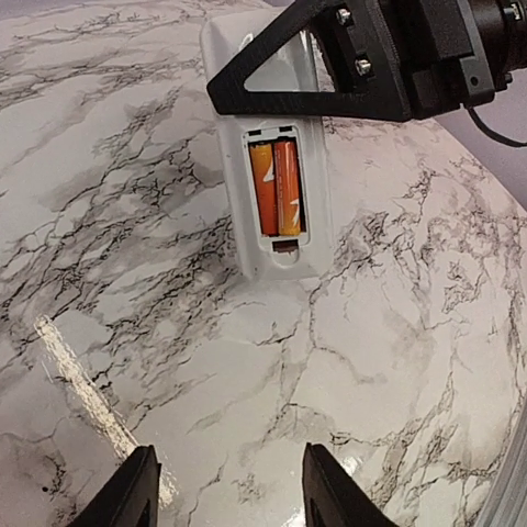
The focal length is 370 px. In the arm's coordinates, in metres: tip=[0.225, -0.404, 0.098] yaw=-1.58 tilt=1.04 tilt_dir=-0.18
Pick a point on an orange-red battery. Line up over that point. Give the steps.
Orange-red battery: pixel (259, 153)
Going straight down, the gripper lands at: (182, 475)
Offset right in the picture ≈ 0.013 m
Offset up in the picture ≈ 0.125 m
Picture right, in the arm's axes = (cos(yaw), sin(yaw)) = (cos(-1.58), sin(-1.58)) = (-0.009, -1.000)
Picture up, in the arm's axes = (-sin(yaw), cos(yaw)) = (1.000, -0.009)
Move = offset right × picture right + offset up × picture up = 0.013 × (-0.009, -1.000) + 0.125 × (1.000, -0.009) = (0.125, -0.014) m
New position = tip + move = (0.225, -0.404) + (0.125, -0.014) = (0.350, -0.418) m
Length of the move = √(0.125² + (-0.014)²) = 0.126 m
Lined up already (within 0.02 m)? 0.126 ≥ 0.02, so no
